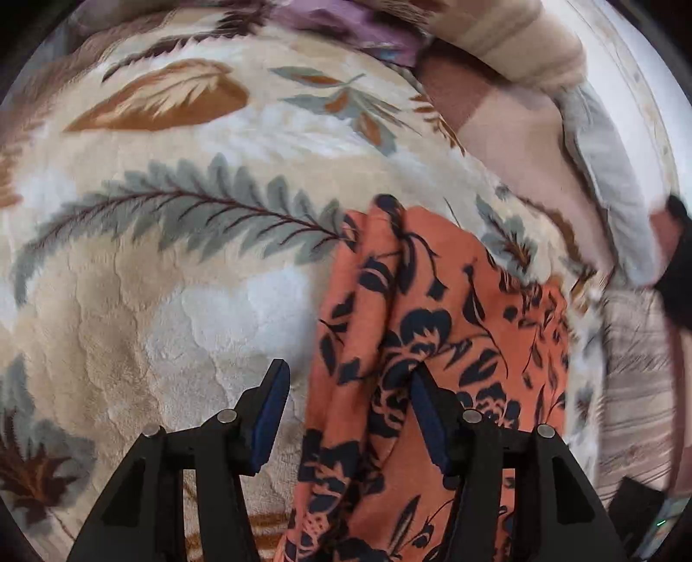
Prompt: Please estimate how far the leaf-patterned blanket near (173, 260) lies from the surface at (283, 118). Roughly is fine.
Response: ~0.14 metres

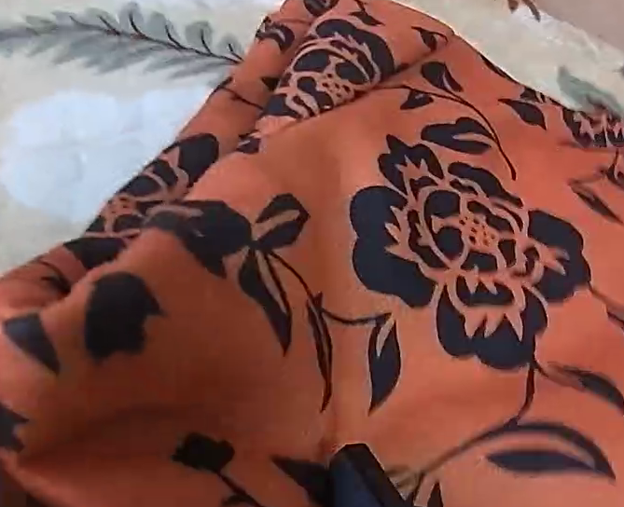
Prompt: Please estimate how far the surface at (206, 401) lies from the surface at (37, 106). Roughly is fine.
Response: ~0.18 metres

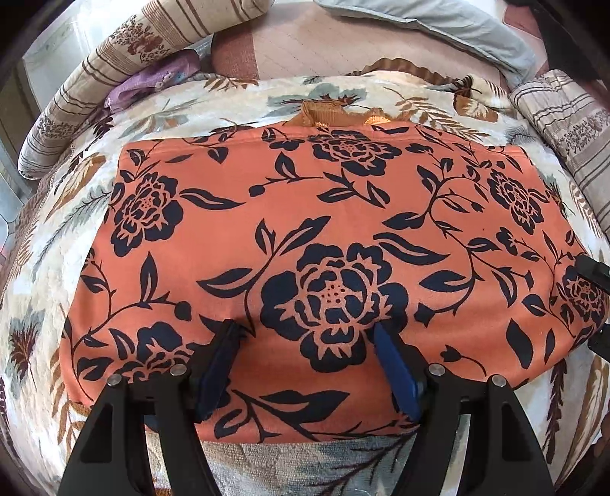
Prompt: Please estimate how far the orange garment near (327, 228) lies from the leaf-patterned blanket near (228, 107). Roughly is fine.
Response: ~0.28 metres

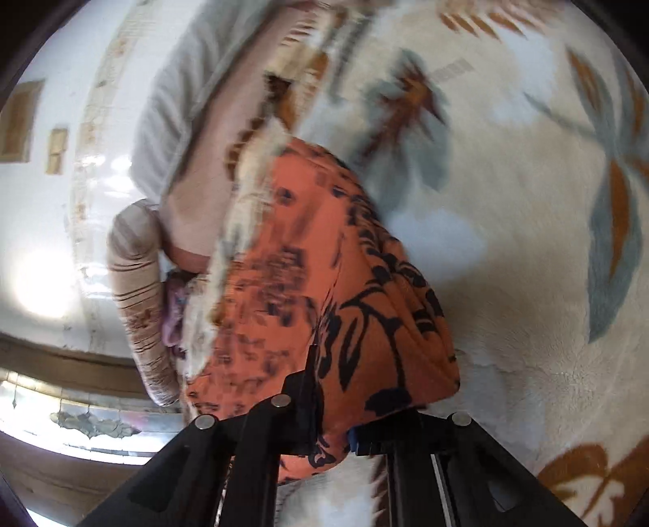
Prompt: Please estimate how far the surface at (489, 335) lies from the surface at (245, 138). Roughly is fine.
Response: ~0.45 metres

